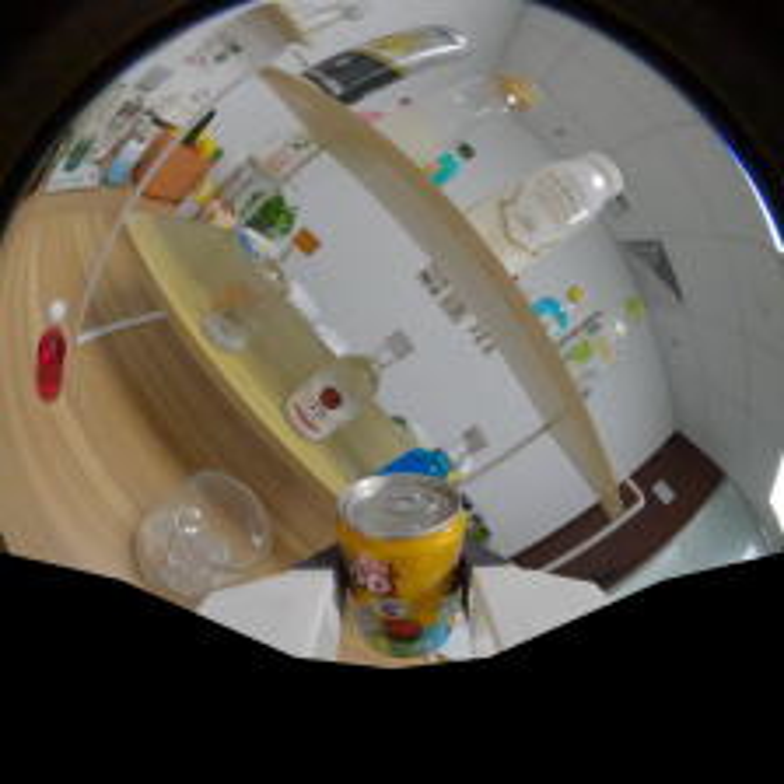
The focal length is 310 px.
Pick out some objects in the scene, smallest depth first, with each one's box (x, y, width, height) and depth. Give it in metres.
- white bottle: [466, 150, 157, 126]; 0.145 m
- wooden shelf: [259, 66, 364, 452]; 0.153 m
- clear glass liquor bottle: [556, 298, 88, 101]; 0.170 m
- ice cube: [210, 539, 21, 28]; 0.181 m
- clear glass cup: [136, 469, 137, 129]; 0.186 m
- white bottle: [284, 329, 129, 112]; 0.191 m
- wooden shelf: [126, 214, 284, 283]; 0.199 m
- blue bottle: [378, 427, 108, 53]; 0.216 m
- blue bottle: [532, 287, 52, 53]; 0.261 m
- green potted plant: [248, 189, 50, 49]; 1.130 m

